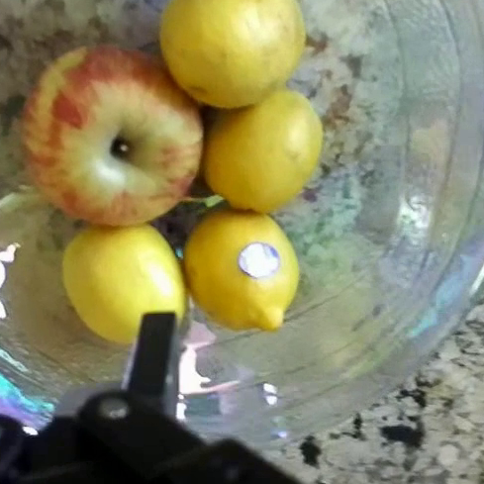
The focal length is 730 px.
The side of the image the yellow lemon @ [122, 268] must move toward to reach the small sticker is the right.
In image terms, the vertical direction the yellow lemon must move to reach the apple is up.
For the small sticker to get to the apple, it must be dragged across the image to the left.
